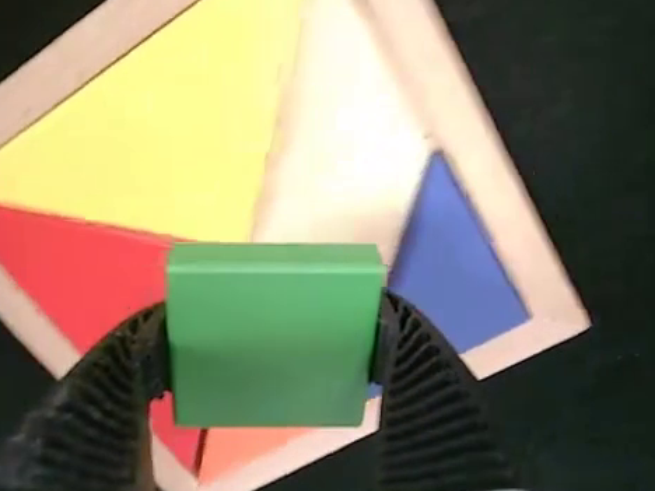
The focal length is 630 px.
If this shot were printed on clear film and looked at from the front, would the green square appear on the right or left of the yellow triangle located at (x=157, y=150)?

right

From the viewpoint of someone facing the lens, which side is the yellow triangle located at (x=157, y=150) on when compared to the green square, right or left?

right

If the red triangle located at (x=88, y=276) is the target, which direction of camera turn would worsen the aim, left or right?

right

